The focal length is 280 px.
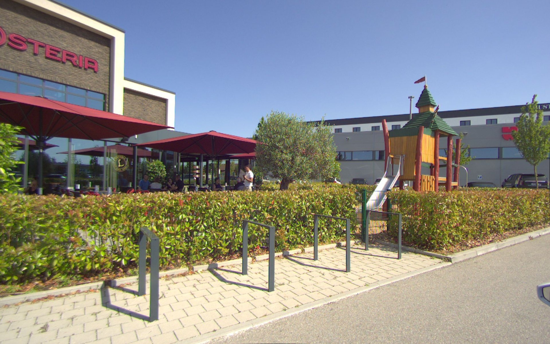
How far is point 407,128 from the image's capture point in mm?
10688

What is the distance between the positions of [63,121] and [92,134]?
1155 mm

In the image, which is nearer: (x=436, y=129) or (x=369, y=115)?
(x=436, y=129)

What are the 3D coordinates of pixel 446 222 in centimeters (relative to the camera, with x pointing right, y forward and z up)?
(340, 567, -93)

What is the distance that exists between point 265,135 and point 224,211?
2.41m

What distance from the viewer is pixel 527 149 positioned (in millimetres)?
15579

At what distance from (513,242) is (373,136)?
28201 millimetres

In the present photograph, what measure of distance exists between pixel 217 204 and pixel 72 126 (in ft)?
24.6

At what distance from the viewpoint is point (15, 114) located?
7583 millimetres

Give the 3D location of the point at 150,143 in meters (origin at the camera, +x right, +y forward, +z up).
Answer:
(-5.26, 11.73, 1.22)

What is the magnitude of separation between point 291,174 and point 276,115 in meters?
1.39

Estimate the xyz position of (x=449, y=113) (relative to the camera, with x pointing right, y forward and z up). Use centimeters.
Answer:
(3398, 5558, 1154)

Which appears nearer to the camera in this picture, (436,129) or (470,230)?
(470,230)

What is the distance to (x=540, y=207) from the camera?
8724mm

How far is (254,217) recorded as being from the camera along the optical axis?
510cm

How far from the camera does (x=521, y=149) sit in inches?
615

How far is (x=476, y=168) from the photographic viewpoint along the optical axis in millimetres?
28975

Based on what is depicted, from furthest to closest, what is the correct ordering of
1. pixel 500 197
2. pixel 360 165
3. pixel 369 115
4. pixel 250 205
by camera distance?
1. pixel 369 115
2. pixel 360 165
3. pixel 500 197
4. pixel 250 205

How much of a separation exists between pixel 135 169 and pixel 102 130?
516 centimetres

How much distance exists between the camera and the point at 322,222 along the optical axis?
6.17 meters

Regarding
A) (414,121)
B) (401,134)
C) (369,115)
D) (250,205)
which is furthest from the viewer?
(369,115)

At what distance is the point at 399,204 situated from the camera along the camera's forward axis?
6235 mm

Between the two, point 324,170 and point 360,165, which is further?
point 360,165
